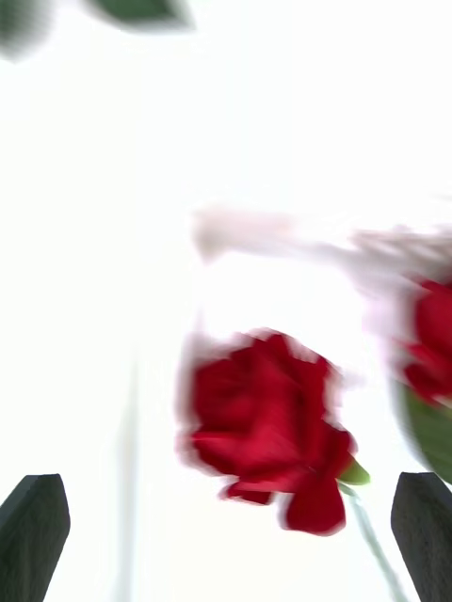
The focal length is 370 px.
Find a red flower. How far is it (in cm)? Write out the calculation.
Pixel: (432, 371)
Opposite edges: (428, 280), (428, 403)
Span in pixels = 403 - 280 = 123 px
Actual span: about 7.5 cm
Distance from the camera = focal length * actual span / span in pixels = 370 * 7.5 / 123 = 22.6 cm
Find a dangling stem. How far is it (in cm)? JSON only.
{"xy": [366, 530], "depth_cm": 25.0}
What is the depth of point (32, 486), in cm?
9.1
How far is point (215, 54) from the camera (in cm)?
20.1
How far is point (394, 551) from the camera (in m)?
0.254
